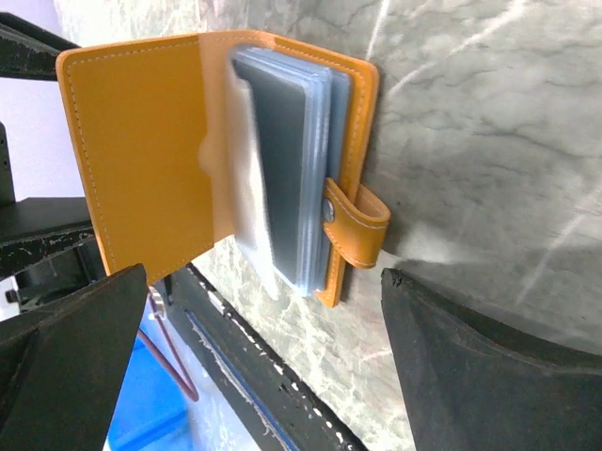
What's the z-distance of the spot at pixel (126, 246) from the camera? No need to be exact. 16 cm.
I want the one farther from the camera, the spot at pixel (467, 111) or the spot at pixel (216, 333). The spot at pixel (216, 333).
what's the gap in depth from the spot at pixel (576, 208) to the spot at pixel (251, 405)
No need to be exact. 23 cm.
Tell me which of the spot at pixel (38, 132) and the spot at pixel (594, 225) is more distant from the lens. The spot at pixel (38, 132).
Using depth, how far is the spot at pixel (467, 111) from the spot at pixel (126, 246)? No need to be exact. 13 cm.
